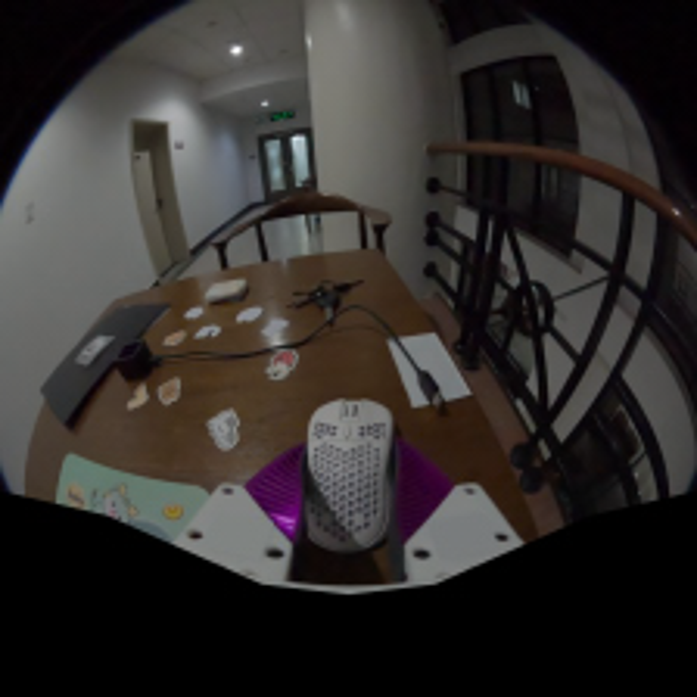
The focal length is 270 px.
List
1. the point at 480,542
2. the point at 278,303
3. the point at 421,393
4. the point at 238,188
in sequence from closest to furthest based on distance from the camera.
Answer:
the point at 480,542, the point at 421,393, the point at 278,303, the point at 238,188

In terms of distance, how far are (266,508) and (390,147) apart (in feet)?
4.629

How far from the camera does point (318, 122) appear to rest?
44.43 inches

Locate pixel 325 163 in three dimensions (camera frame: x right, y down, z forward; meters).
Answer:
(-0.134, -1.035, 1.272)

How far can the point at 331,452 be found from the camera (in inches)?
5.73

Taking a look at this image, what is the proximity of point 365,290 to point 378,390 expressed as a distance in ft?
0.675

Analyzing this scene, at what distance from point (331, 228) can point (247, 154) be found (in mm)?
5683

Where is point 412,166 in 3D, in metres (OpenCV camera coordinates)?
(0.309, -0.883, 1.086)

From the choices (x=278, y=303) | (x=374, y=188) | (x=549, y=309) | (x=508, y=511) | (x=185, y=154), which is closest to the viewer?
(x=508, y=511)

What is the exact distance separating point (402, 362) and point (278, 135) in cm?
700.4

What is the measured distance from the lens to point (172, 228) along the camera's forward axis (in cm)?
278.9

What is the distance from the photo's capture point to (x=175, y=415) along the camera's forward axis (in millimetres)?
236

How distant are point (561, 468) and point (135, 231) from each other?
3351 mm

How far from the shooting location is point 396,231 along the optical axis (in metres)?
1.313

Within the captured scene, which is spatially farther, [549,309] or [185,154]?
[185,154]

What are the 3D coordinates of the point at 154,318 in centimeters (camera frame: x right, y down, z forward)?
(-35.3, -5.2, 39.8)

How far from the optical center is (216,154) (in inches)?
137.37

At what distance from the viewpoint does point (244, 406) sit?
247 mm

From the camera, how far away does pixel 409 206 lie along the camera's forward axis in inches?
48.14

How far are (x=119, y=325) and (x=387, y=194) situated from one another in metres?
1.258

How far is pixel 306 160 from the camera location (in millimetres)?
5372

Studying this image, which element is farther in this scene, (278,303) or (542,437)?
(542,437)

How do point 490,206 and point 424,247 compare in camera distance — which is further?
point 424,247
